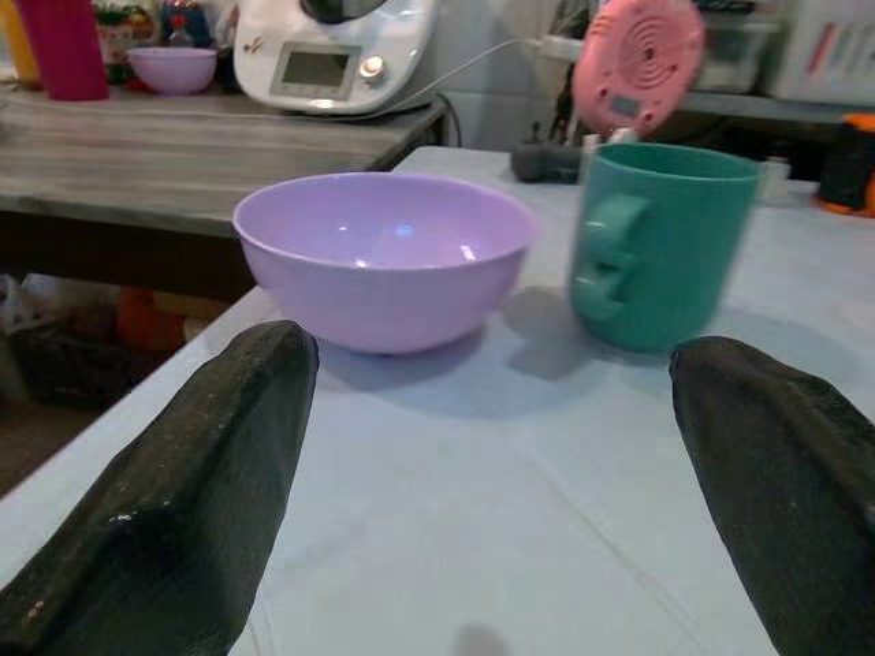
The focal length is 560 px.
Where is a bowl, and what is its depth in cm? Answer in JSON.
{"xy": [383, 253], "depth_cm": 31.9}
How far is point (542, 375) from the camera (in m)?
0.26
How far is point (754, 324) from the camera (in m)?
0.32
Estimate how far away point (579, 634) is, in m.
0.15
